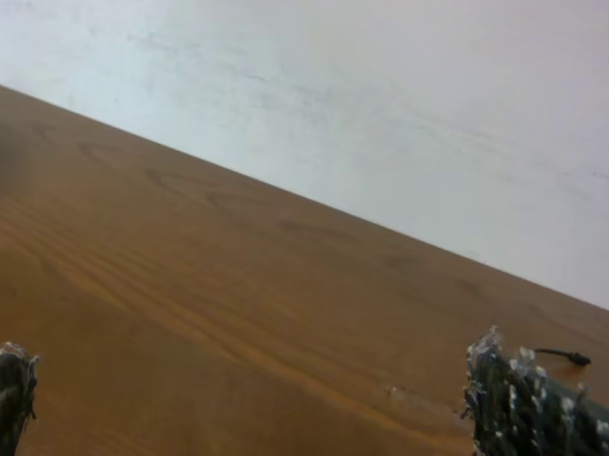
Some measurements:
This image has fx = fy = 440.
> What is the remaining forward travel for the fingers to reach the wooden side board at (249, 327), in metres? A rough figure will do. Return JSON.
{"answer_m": 0.24}
